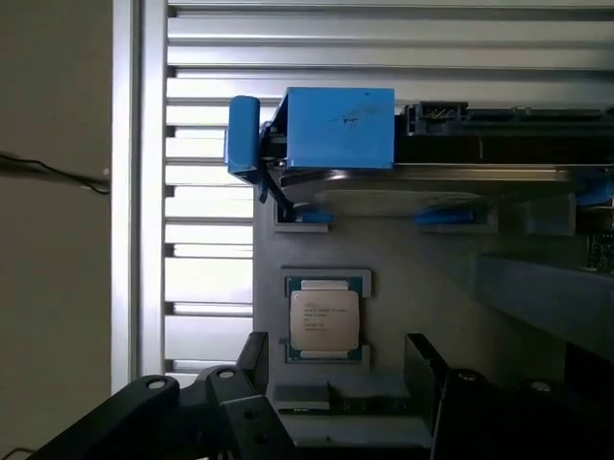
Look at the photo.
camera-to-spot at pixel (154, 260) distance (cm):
25.1
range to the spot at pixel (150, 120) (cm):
25.0
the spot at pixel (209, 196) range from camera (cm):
25.0
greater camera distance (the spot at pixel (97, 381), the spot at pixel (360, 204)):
spot at pixel (97, 381)
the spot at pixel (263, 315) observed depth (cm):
24.1
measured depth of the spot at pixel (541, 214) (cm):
22.6
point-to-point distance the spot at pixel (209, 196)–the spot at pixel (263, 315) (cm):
8.6
